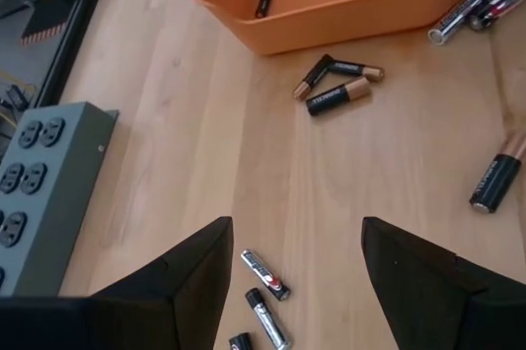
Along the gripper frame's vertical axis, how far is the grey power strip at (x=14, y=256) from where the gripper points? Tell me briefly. Move the gripper 11 cm down.
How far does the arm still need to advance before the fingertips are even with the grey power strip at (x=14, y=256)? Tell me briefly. About 14 cm, forward only.
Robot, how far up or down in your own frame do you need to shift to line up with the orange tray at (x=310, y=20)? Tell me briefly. You need 8 cm up.
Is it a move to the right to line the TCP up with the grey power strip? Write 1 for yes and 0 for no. 0
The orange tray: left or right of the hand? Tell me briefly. It's right for the orange tray.
